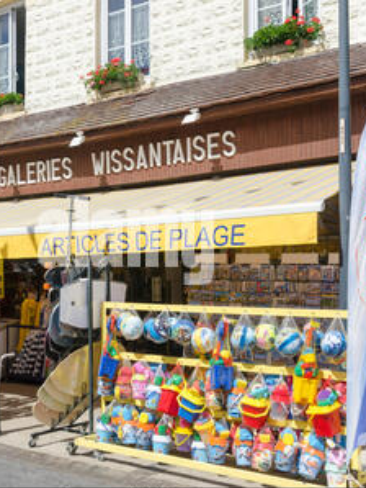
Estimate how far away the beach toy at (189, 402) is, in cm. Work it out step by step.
Edges: (193, 382), (193, 423)
Actual size ~ 35.0 cm
Apparent size = 423 - 382 = 41 px
Focal length ~ 700 px
Depth = focal length * actual size / apparent size = 700 * 35.0 / 41 = 597.6 cm
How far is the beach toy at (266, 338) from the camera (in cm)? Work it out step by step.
Edges: (265, 323), (265, 350)
Actual size ~ 21.9 cm
Apparent size = 350 - 323 = 27 px
Depth = focal length * actual size / apparent size = 700 * 21.9 / 27 = 567.8 cm
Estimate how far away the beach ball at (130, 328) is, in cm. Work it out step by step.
Edges: (130, 311), (130, 341)
Actual size ~ 27.3 cm
Apparent size = 341 - 311 = 30 px
Depth = focal length * actual size / apparent size = 700 * 27.3 / 30 = 637.0 cm
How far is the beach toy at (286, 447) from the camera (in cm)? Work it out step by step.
Edges: (290, 427), (282, 472)
Actual size ~ 35.7 cm
Apparent size = sqrt((290 - 282)**2 + (472 - 427)**2) = 46 px
Depth = focal length * actual size / apparent size = 700 * 35.7 / 46 = 543.3 cm
